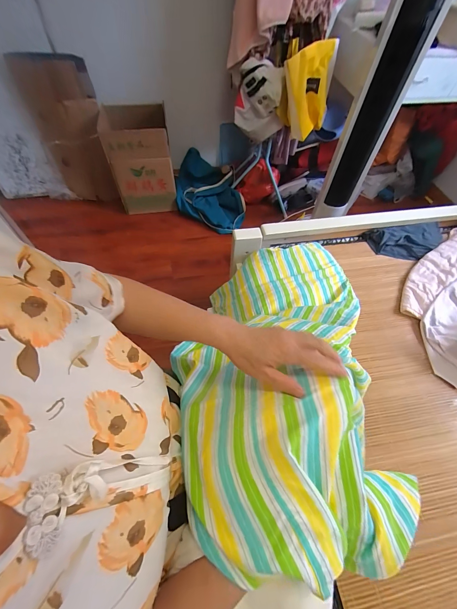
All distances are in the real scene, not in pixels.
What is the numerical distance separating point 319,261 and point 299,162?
115.3 centimetres

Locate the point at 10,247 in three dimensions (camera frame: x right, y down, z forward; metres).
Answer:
(-0.184, -0.048, 0.219)

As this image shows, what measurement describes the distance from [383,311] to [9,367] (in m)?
0.90

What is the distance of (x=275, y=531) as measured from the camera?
0.25 metres

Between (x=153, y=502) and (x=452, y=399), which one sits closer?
(x=153, y=502)

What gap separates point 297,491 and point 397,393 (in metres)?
0.57

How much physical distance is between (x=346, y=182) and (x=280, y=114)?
0.46 meters

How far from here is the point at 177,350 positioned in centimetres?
56.2

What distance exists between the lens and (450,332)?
0.76 m

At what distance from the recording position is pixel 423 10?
0.78m

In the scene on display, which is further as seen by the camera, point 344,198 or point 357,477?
point 344,198

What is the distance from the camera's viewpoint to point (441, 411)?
0.66 m

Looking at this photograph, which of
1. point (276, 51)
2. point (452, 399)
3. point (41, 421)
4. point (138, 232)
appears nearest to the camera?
point (41, 421)

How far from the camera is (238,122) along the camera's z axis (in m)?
1.31

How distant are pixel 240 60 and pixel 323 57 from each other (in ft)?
1.16

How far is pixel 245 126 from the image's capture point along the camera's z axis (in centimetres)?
132.3

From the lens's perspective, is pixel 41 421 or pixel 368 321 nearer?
pixel 41 421

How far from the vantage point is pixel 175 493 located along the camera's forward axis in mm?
325

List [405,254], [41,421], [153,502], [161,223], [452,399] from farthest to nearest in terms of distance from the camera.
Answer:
[161,223], [405,254], [452,399], [153,502], [41,421]

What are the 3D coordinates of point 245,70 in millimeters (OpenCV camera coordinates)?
(73, -1001, 1108)

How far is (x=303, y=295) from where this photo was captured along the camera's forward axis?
74.8 cm

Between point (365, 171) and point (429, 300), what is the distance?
0.76 m

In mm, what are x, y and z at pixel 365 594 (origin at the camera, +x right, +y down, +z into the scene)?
(253, 537, 480)
